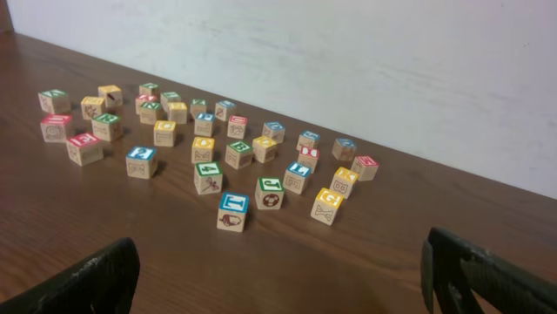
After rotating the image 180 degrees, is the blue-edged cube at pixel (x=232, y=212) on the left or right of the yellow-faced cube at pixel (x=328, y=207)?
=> right
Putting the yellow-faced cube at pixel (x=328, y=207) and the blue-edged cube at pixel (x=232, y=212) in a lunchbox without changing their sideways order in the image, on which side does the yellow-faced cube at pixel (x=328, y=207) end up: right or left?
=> right
